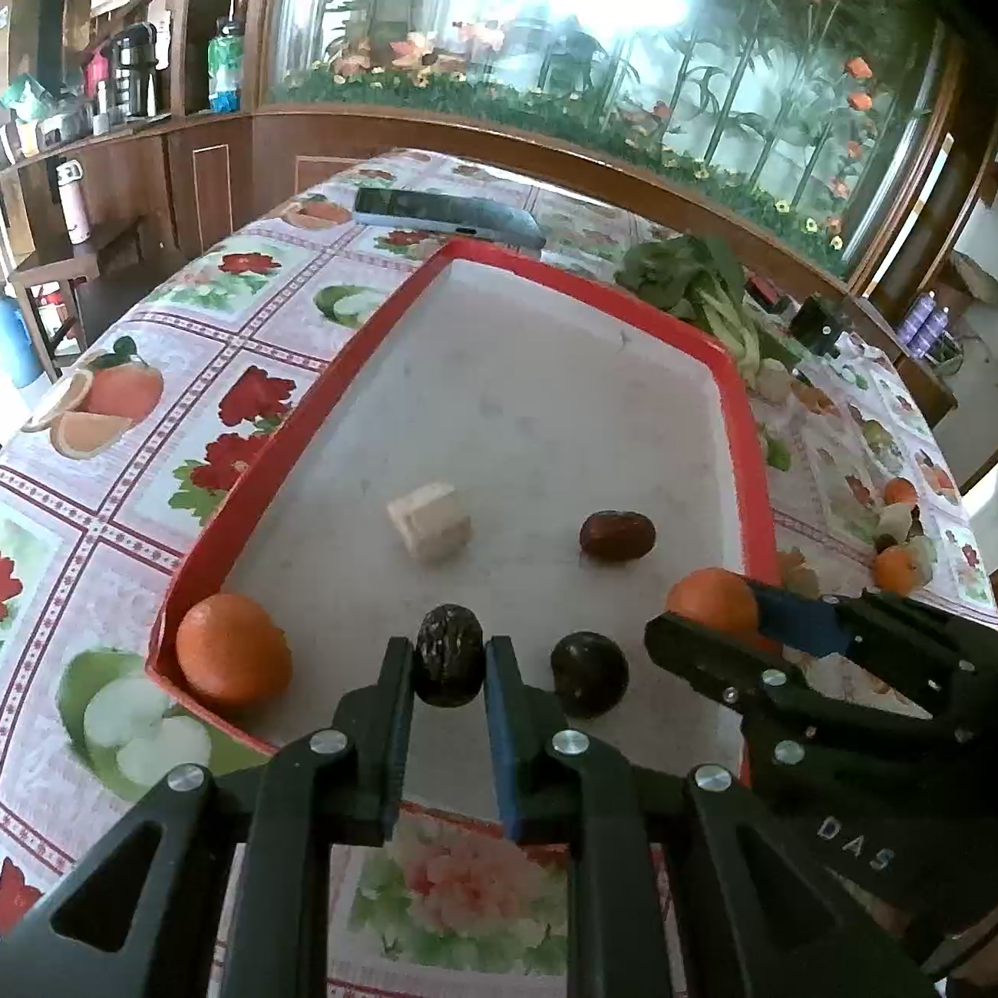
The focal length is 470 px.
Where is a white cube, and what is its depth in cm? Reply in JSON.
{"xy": [430, 523], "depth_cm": 15.3}
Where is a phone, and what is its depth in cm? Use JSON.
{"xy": [446, 215], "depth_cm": 33.7}
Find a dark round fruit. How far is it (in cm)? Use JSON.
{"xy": [588, 675], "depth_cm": 13.6}
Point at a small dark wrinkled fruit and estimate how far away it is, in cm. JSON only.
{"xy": [447, 649], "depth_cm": 11.4}
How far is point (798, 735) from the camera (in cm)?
7.9
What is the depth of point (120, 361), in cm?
19.1
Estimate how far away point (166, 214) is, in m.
0.927
